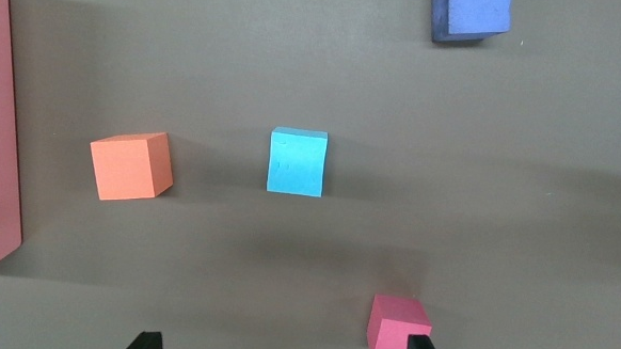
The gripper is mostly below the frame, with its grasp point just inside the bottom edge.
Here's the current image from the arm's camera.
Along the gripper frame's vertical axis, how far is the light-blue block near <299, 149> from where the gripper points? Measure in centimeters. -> up: 8 centimeters
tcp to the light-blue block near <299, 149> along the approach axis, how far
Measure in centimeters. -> 26 centimeters
